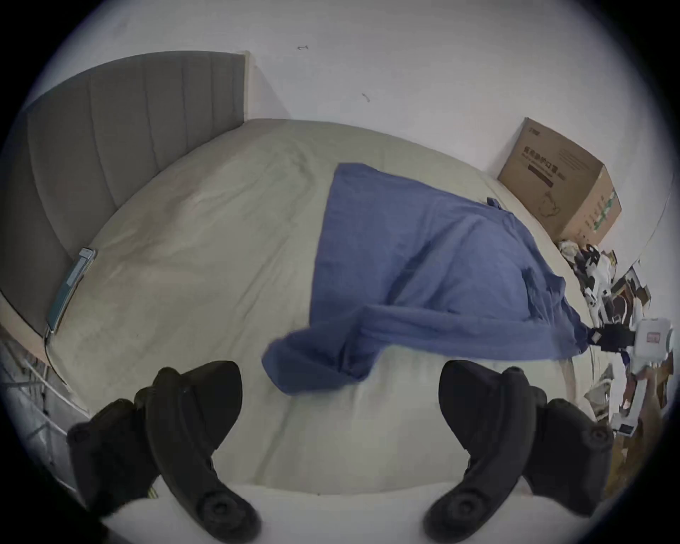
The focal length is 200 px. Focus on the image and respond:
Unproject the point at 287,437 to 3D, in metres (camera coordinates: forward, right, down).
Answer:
(0.119, -0.041, 0.128)

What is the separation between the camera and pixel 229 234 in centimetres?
23.8

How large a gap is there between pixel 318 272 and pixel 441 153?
3.447 ft

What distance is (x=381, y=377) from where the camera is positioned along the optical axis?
6.43 inches

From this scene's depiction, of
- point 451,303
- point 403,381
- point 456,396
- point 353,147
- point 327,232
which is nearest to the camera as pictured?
point 456,396

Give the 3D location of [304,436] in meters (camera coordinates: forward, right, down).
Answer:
(0.122, -0.028, 0.128)

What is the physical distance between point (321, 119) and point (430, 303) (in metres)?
1.001

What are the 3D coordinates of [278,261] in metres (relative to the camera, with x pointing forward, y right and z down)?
(0.223, -0.070, -0.013)

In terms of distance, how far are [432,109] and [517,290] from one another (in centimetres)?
97.0

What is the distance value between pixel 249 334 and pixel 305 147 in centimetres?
51.4

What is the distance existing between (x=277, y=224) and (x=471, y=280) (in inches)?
11.21

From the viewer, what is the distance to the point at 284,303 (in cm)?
19.3

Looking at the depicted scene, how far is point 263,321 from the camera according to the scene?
177 mm

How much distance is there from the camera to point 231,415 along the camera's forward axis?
0.063 m

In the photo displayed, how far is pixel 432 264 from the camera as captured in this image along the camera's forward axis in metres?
0.249

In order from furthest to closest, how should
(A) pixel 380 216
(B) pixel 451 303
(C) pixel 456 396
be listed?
(A) pixel 380 216 → (B) pixel 451 303 → (C) pixel 456 396

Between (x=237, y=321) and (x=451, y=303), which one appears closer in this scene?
(x=237, y=321)

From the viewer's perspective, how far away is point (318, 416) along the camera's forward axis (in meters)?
0.135

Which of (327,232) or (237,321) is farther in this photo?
(327,232)

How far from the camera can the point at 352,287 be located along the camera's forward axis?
217 millimetres

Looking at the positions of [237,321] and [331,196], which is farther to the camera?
[331,196]

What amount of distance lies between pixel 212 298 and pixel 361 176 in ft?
1.198

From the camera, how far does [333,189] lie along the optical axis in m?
0.343
